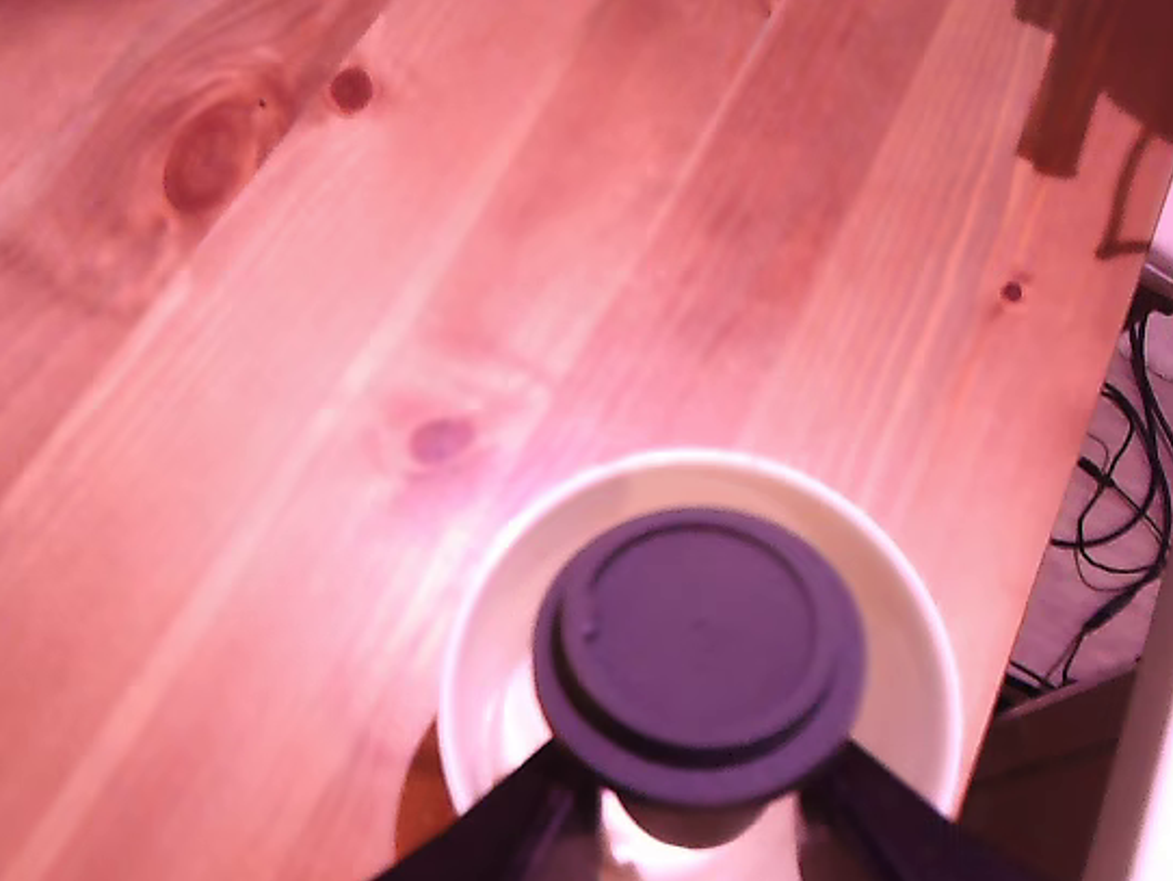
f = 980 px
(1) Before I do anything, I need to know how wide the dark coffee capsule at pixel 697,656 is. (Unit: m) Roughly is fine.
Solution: 0.04 metres
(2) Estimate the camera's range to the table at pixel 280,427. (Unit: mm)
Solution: 231 millimetres
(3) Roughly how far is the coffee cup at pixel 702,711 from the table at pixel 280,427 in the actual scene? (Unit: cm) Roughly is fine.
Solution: 17 centimetres
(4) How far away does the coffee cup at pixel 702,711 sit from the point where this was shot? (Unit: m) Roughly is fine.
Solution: 0.10 metres
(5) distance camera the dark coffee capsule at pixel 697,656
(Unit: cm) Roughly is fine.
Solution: 10 centimetres
